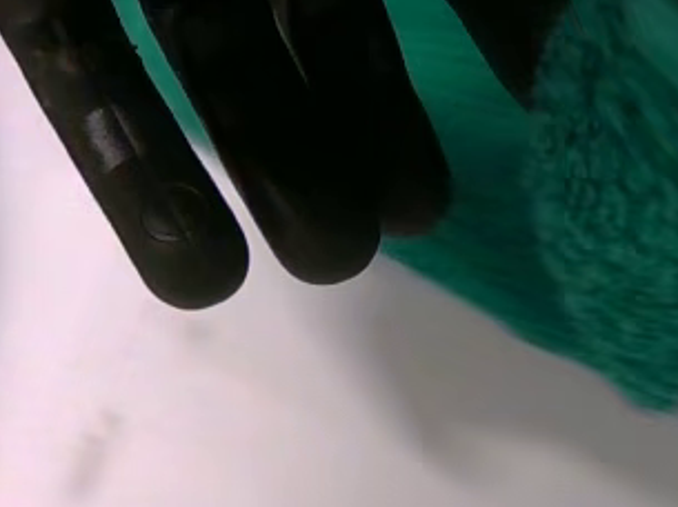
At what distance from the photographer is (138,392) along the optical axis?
245 millimetres

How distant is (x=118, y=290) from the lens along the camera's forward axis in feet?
0.871

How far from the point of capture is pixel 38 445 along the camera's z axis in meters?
0.269

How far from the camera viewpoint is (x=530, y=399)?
0.164 metres

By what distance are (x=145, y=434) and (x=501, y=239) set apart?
11.6 cm

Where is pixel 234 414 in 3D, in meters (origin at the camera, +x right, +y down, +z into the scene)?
(-0.025, 0.040, 0.217)

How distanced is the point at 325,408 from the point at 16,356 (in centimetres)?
13.7

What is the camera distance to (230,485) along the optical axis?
21.0cm

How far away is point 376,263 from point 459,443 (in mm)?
49

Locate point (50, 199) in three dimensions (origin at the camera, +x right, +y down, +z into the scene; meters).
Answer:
(-0.097, -0.018, 0.308)

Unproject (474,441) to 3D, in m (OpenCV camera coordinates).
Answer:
(0.027, 0.037, 0.169)

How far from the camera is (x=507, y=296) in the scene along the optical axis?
0.173 metres

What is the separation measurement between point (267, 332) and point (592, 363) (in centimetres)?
8.9

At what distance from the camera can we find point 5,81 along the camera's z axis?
35.7cm

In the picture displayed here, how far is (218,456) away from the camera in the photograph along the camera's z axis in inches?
8.52

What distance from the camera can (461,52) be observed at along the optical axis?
0.656 ft

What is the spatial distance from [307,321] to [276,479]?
38mm

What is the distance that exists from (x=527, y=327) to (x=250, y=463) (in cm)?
7.9
